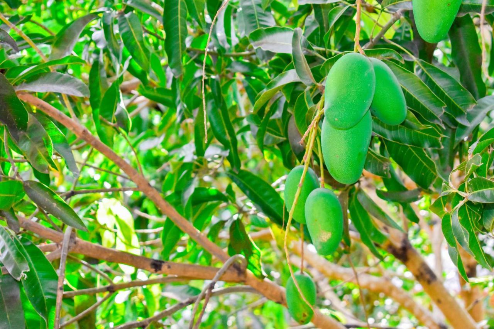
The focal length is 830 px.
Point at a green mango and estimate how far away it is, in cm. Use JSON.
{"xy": [349, 91], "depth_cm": 92.2}
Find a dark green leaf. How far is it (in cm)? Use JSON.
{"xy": [467, 55], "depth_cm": 135.1}
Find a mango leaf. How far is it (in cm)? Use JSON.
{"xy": [38, 279], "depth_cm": 119.2}
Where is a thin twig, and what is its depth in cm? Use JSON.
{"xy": [61, 275], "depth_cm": 113.9}
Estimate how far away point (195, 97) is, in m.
1.581
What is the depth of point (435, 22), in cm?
94.7
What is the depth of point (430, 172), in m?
1.338
